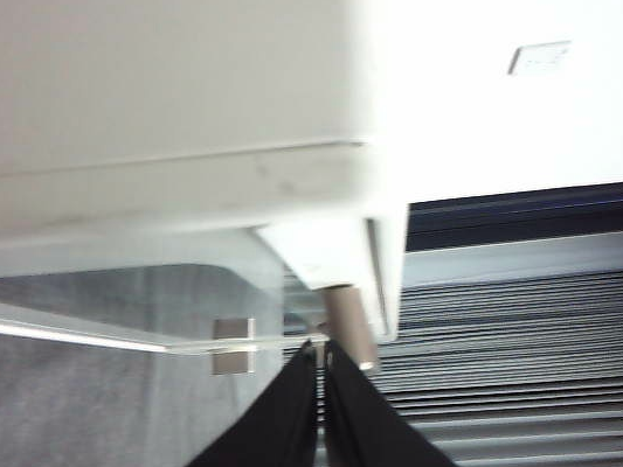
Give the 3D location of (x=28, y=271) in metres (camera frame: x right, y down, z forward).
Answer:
(-0.066, 0.009, 0.125)

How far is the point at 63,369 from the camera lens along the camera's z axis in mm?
335

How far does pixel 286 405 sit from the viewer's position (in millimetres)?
90

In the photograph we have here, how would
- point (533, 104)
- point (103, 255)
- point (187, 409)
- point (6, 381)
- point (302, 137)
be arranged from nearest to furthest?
point (302, 137) → point (103, 255) → point (6, 381) → point (187, 409) → point (533, 104)

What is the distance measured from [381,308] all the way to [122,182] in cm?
15.1

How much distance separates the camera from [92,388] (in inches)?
14.45

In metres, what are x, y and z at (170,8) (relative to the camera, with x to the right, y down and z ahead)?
(-0.026, -0.041, 0.098)

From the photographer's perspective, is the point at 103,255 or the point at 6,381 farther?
the point at 6,381

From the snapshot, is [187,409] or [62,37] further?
[187,409]

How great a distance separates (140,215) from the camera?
0.316 feet

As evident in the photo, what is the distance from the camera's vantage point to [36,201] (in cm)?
9.9

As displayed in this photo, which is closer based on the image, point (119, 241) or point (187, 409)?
point (119, 241)

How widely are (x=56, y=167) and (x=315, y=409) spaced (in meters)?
0.066

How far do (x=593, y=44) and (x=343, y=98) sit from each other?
3.258 ft

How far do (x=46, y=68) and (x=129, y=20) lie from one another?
1.8cm

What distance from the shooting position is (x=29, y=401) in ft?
0.994

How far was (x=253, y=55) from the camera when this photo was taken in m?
0.095

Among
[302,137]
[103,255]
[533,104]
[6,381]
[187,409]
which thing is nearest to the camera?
[302,137]

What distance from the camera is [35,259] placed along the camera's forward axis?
0.114m

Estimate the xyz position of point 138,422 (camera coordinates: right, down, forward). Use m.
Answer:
(-0.137, 0.150, 0.426)

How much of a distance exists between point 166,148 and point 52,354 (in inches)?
10.98

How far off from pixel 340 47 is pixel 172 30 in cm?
3.1

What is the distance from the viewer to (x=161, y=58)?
0.097 meters
